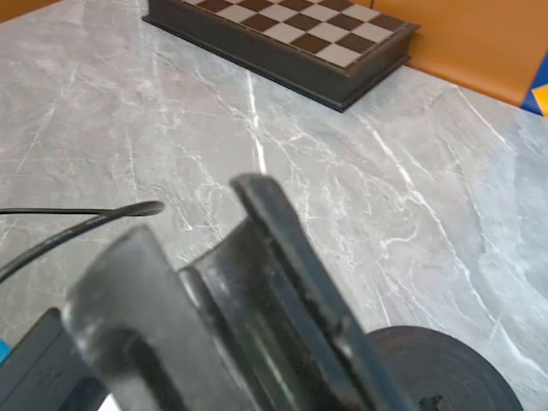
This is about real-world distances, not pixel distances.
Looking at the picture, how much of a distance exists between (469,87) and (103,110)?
423mm

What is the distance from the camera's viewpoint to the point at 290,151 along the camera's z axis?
1.465ft

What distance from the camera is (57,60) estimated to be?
538 millimetres

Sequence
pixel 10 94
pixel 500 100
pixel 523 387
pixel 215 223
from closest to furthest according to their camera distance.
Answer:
pixel 523 387 → pixel 215 223 → pixel 10 94 → pixel 500 100

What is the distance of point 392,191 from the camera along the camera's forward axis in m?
0.417

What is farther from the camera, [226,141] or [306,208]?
[226,141]

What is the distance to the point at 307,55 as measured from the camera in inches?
19.81

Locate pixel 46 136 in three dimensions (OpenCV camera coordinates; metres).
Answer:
(-0.218, -0.061, 0.435)

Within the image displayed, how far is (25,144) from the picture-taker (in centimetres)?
42.3

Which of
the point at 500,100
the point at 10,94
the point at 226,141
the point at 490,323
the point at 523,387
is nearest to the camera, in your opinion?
the point at 523,387

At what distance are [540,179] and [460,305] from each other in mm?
178

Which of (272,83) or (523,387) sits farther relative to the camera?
(272,83)

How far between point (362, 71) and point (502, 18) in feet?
0.547

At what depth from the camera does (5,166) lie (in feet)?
1.312

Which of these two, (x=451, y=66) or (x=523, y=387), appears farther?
(x=451, y=66)

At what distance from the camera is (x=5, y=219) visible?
1.166 ft

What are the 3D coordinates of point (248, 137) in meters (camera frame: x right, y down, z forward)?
(-0.027, -0.060, 0.456)

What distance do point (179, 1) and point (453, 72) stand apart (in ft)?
1.119

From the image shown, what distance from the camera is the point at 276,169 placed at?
42.7 centimetres

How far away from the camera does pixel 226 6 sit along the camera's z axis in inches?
22.72

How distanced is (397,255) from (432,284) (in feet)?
0.108

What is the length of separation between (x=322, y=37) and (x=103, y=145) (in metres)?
0.264

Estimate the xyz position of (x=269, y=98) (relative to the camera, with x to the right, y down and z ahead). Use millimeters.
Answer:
(-8, -106, 511)
